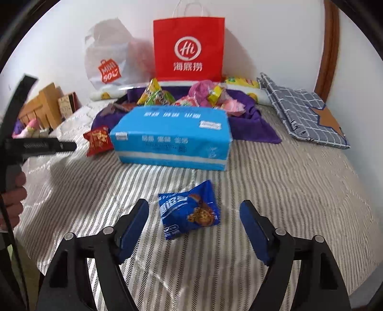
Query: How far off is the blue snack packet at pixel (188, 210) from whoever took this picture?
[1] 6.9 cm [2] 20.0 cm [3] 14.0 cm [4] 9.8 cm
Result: [3]
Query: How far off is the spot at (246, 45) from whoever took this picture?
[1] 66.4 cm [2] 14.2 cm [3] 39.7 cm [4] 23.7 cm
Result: [3]
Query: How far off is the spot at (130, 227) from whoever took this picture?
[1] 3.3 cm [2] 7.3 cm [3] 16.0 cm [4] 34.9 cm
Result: [2]
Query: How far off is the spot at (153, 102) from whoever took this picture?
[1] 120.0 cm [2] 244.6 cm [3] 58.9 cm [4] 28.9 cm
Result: [4]
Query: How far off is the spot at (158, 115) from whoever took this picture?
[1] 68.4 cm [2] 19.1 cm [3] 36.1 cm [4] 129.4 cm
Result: [2]
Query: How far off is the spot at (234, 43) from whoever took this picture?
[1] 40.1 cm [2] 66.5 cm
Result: [1]
